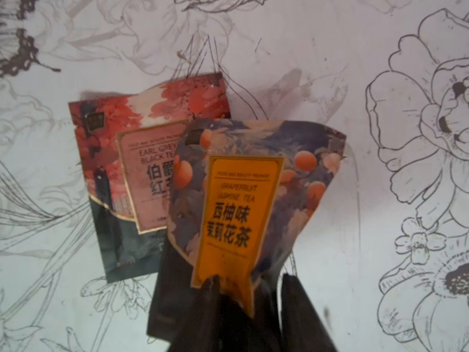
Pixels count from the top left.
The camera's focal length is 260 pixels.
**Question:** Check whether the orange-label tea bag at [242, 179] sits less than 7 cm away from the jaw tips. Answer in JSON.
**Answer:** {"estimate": true}

